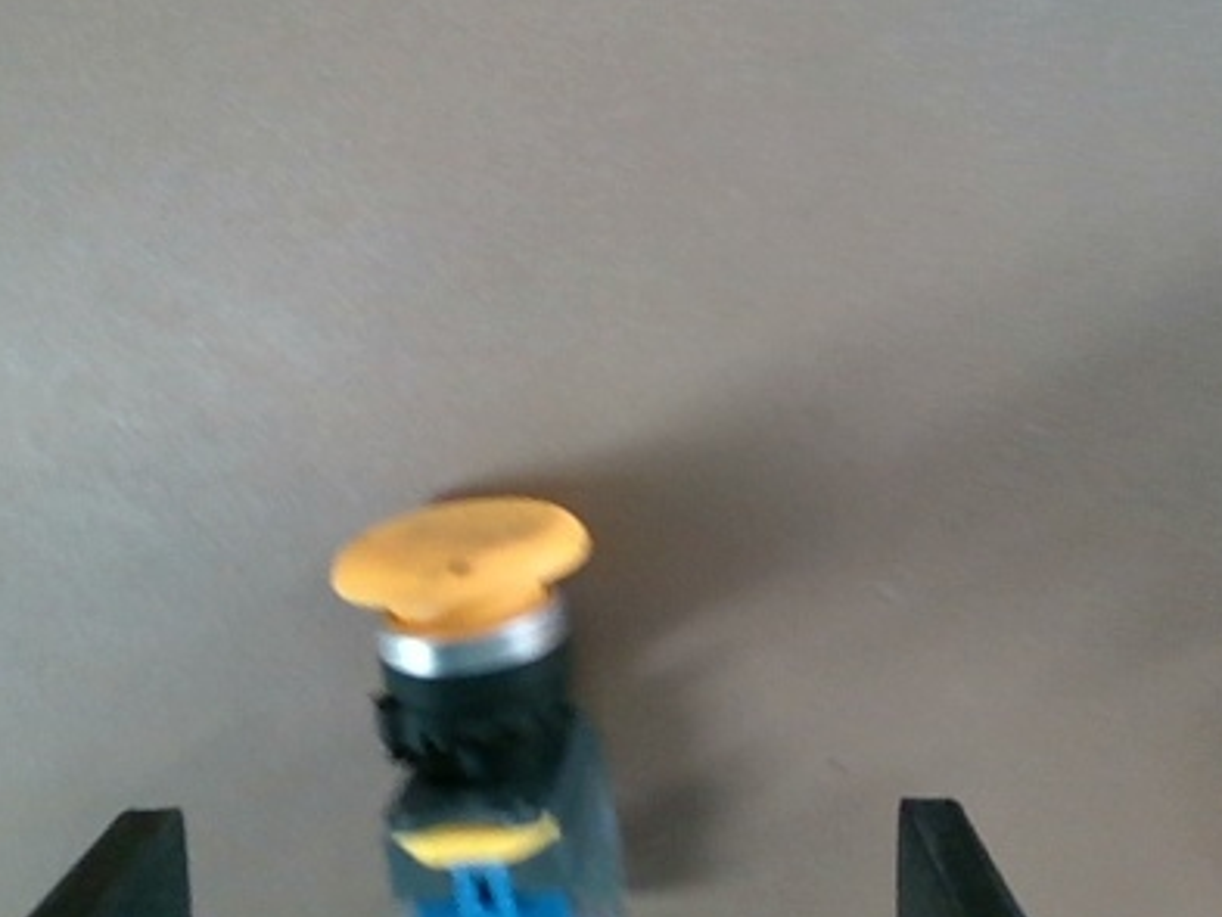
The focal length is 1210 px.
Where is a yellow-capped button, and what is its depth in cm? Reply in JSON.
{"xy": [452, 567], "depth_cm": 18.0}
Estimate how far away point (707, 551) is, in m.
0.20
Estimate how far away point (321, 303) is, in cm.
19.9
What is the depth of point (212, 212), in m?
0.20
